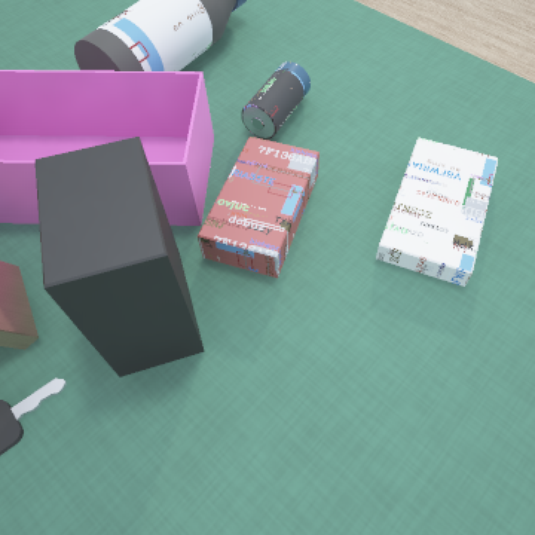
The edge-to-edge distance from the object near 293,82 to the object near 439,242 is 82 mm.
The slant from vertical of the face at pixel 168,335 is 0 deg.
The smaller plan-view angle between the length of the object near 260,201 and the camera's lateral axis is 71 deg.
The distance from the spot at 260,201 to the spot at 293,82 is 101 mm.
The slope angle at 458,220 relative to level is 0 deg.
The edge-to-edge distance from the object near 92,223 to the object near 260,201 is 12 mm.
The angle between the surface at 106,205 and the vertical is 90 deg.
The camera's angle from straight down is 33 deg.
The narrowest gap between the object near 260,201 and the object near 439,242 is 48 mm.
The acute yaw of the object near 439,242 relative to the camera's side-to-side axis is 67 deg.
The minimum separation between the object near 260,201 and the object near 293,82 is 19 mm.
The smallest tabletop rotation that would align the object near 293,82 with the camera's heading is 33 deg.
